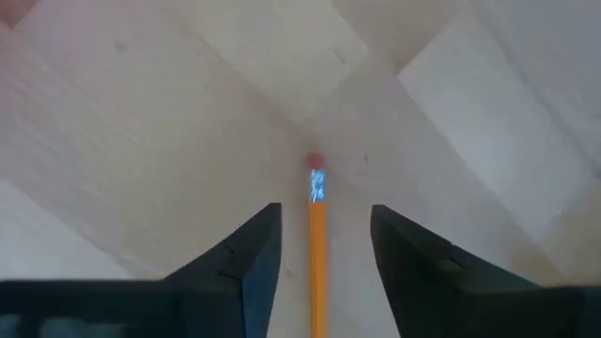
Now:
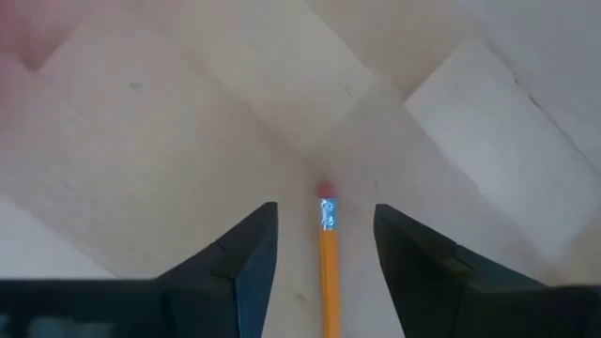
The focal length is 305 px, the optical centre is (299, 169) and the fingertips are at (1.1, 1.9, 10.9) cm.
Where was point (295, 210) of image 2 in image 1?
[285, 181]
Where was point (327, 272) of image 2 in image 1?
[315, 245]
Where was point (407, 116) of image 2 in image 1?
[400, 90]
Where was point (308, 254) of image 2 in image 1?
[297, 227]
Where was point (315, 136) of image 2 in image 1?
[307, 106]
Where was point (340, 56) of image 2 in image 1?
[334, 25]
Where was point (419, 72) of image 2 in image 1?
[413, 46]
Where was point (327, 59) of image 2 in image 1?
[320, 28]
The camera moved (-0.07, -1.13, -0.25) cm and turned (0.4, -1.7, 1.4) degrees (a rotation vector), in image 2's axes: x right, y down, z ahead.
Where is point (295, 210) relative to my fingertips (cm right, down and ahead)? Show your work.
In image 1: (285, 181)
Lens distortion: small
With the camera's turn undone = (285, 181) rotated by (-0.4, 1.7, -1.4) degrees = (294, 183)
Parallax in y = 183 − 210 = -27 px
Pixels from centre = 183 − 169 = 14 px
Depth = (focal length × move down − pixels from centre × move ahead) ÷ parallax = (305 × (-1.13) − 14 × (-0.25)) ÷ (-27) = (-344.65 − (-3.5)) ÷ (-27) = -341.15 ÷ (-27) = 12.6 cm
Right of the camera = (x − centre x) × depth ÷ focal length = (295 − 299) × 12.6 ÷ 305 = -0.2 cm
Down from the camera = (y − centre y) × depth ÷ focal length = (210 − 169) × 12.6 ÷ 305 = 1.7 cm
Offset = (right, down, depth) − fingertips = (-0.2, 1.7, 12.6) − (1.1, 1.9, 10.9) = (-1.3, -0.2, 1.7) cm
Between the fingers? no
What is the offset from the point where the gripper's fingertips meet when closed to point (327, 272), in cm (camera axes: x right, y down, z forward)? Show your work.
In image 1: (315, 245)
Lens distortion: small
With the camera's turn undone = (315, 245) rotated by (-0.4, 1.7, -1.4) degrees = (326, 247)
Parallax in y = 247 − 272 = -25 px
Pixels from centre = 247 − 169 = 78 px
Depth = (focal length × move down − pixels from centre × move ahead) ÷ parallax = (305 × (-1.13) − 78 × (-0.25)) ÷ (-25) = (-344.65 − (-19.5)) ÷ (-25) = -325.15 ÷ (-25) = 13.0 cm
Right of the camera = (x − centre x) × depth ÷ focal length = (327 − 299) × 13.0 ÷ 305 = 1.2 cm
Down from the camera = (y − centre y) × depth ÷ focal length = (272 − 169) × 13.0 ÷ 305 = 4.4 cm
Offset = (right, down, depth) − fingertips = (1.2, 4.4, 13.0) − (1.1, 1.9, 10.9) = (0.1, 2.5, 2.1) cm
Between the fingers? no
